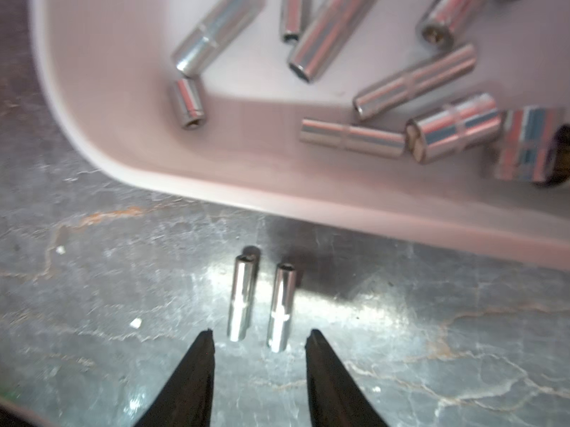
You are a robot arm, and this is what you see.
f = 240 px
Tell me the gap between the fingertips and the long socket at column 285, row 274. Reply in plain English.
I'd put it at 1.8 inches.
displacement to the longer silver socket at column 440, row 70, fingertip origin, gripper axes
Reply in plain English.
Roughly 3.1 inches right, 3.6 inches up and 2.2 inches forward.
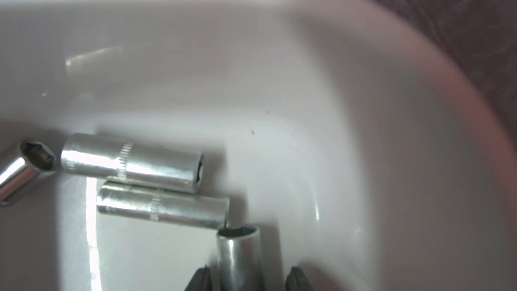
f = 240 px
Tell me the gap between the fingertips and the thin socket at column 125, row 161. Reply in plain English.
I'd put it at 2.5 inches.
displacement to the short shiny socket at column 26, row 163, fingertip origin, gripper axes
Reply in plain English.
Roughly 3.1 inches left, 1.7 inches up and 0.5 inches forward.
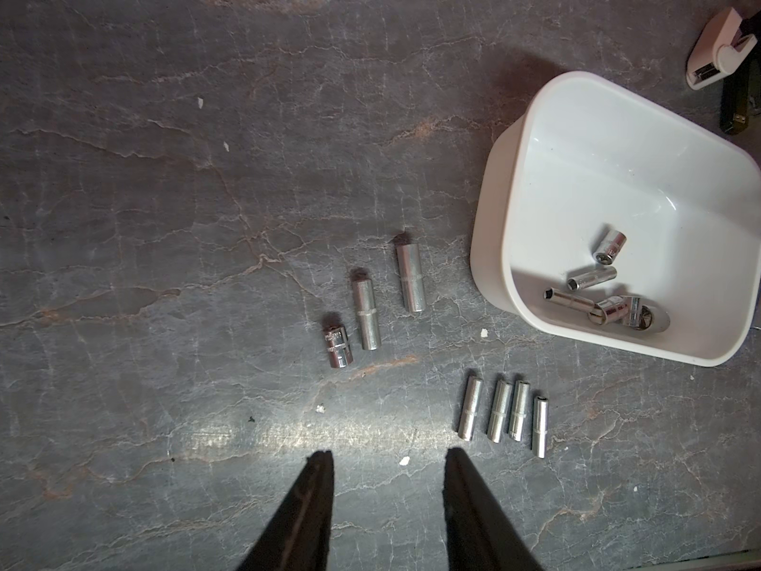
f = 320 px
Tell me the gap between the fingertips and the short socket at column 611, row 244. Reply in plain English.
I'd put it at 11.7 inches.
